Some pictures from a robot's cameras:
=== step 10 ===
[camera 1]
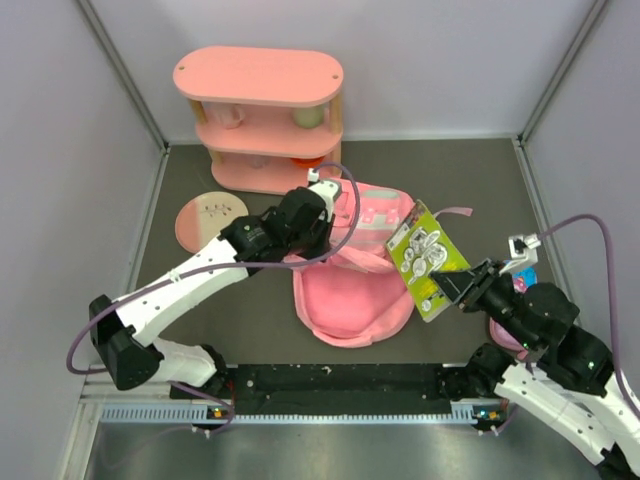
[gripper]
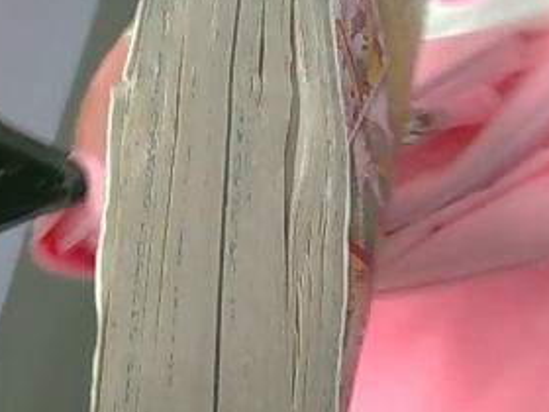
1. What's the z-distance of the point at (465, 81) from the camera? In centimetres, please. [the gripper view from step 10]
Around 36.2 centimeters.
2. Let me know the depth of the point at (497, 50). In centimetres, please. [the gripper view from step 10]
It's about 36.2 centimeters away.
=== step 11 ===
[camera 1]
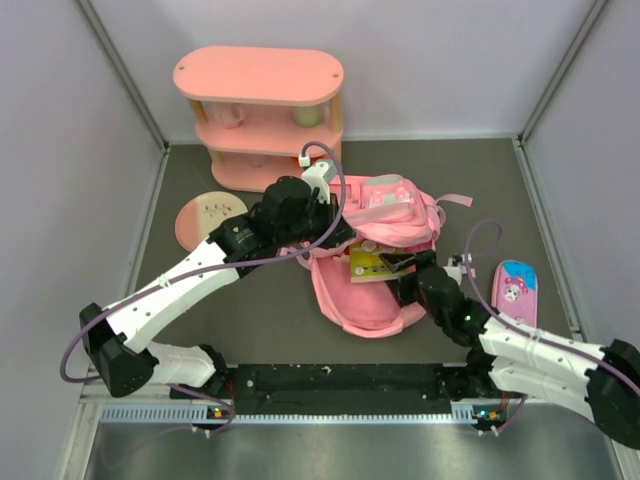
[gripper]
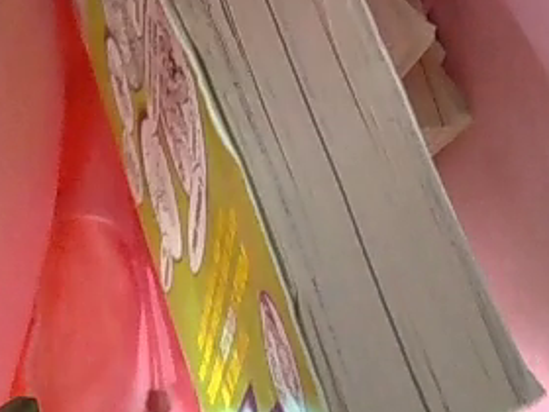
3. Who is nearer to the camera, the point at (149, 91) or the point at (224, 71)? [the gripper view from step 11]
I'd say the point at (224, 71).
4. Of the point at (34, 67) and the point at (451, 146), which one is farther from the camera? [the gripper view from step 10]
It would be the point at (34, 67).
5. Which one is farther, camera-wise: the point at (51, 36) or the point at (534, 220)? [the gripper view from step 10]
the point at (51, 36)
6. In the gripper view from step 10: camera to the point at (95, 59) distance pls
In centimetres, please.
Around 91.0 centimeters.
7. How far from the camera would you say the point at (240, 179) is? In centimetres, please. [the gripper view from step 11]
I'd say 10.9 centimeters.
